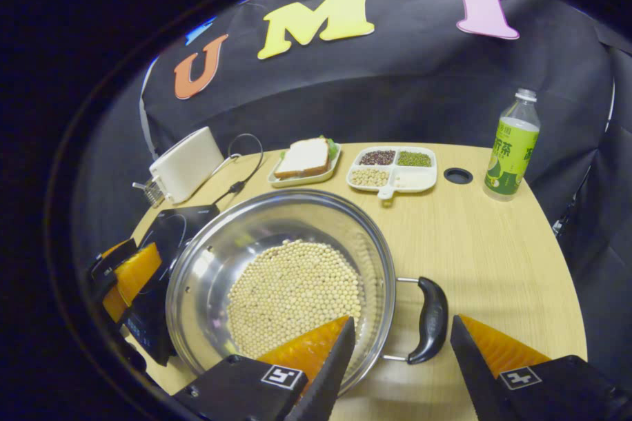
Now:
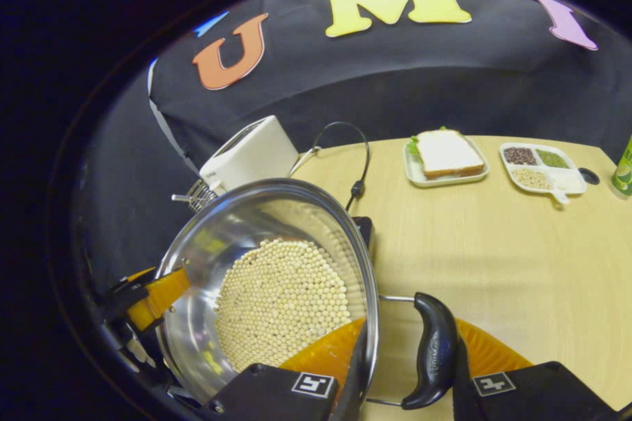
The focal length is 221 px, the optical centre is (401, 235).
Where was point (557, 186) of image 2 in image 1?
[396, 183]
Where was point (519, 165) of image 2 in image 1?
[368, 165]
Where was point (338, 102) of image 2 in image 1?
[259, 115]
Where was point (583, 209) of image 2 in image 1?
[422, 205]
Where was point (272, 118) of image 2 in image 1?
[205, 129]
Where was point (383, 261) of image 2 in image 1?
hidden
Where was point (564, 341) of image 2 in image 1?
hidden
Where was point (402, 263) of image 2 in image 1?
hidden
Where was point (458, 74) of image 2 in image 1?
[354, 85]
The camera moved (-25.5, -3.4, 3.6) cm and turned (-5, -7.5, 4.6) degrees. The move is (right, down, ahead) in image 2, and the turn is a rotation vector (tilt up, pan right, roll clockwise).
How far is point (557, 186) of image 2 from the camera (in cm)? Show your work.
Same point in image 1: (396, 183)
Lens distortion: too large to triangulate
Depth by eye ~ 32.3 cm
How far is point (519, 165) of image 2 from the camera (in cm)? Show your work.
Same point in image 1: (368, 165)
Lens distortion: too large to triangulate
Depth by eye ~ 35.8 cm
